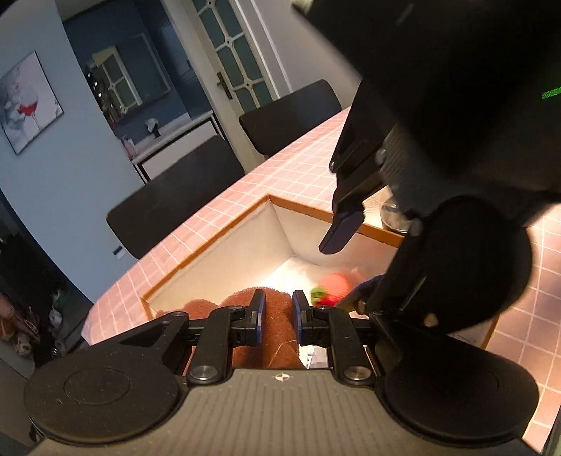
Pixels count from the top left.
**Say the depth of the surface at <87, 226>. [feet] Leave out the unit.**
4.2

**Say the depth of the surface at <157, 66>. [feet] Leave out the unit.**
5.3

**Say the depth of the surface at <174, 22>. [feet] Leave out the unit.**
3.9

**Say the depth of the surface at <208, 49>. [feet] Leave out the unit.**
4.5

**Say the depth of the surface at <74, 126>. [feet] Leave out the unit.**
3.4

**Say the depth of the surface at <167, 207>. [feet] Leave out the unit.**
1.9

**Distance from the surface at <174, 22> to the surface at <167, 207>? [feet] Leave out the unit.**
5.1

